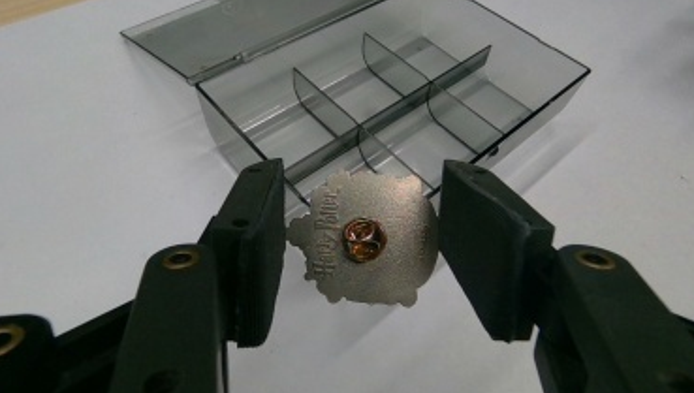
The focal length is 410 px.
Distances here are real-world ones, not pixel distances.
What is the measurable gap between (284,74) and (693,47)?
0.327 meters

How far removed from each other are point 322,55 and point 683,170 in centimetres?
23.9

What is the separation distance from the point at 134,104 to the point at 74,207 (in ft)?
0.259

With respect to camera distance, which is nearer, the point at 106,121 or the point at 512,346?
the point at 512,346

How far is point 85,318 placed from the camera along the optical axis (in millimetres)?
180

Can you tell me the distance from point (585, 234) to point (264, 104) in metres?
0.202

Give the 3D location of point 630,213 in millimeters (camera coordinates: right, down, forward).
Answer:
(161, 10, 235)

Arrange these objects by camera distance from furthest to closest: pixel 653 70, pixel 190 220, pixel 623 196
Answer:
1. pixel 653 70
2. pixel 623 196
3. pixel 190 220

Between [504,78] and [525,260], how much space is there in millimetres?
230

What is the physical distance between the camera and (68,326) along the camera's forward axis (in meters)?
0.178

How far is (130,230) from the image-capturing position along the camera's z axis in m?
0.206

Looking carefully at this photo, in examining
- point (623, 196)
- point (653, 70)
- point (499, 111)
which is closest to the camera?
point (623, 196)

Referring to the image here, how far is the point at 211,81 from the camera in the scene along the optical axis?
20.9 cm

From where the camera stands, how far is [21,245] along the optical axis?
197 mm

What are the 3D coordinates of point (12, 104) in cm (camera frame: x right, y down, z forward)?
(-21.0, -5.8, 24.7)

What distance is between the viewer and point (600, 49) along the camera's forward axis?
0.321m

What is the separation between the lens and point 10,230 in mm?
200

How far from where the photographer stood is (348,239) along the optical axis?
0.103m

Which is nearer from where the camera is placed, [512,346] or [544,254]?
[544,254]

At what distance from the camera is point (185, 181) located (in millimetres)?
225

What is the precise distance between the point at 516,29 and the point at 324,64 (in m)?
0.123

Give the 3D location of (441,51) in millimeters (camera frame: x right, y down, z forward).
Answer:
(69, -107, 302)

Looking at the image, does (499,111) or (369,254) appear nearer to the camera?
(369,254)
